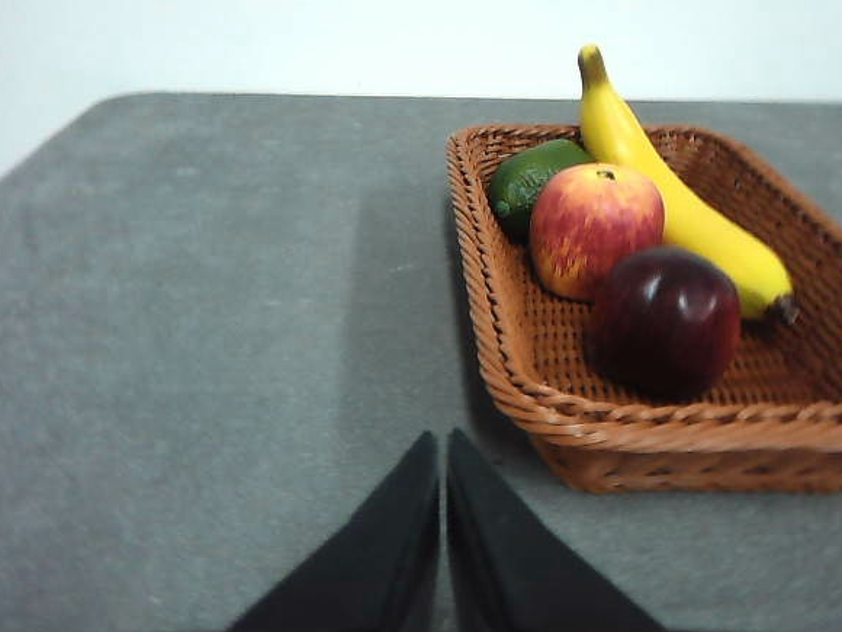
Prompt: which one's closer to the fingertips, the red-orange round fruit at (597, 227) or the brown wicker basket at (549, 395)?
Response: The brown wicker basket.

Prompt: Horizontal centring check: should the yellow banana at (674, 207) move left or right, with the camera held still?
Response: Left.

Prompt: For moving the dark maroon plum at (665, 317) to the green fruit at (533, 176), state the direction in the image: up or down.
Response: Up.

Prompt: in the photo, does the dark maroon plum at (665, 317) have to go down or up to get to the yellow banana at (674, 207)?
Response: Up.

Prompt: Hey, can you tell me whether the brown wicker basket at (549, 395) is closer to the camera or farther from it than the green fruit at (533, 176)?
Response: Closer.

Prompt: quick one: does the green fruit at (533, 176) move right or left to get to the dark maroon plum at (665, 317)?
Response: Right.

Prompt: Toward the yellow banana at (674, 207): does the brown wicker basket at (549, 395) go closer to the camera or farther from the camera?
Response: Farther.

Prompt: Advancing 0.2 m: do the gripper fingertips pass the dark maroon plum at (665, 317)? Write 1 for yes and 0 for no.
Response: 1

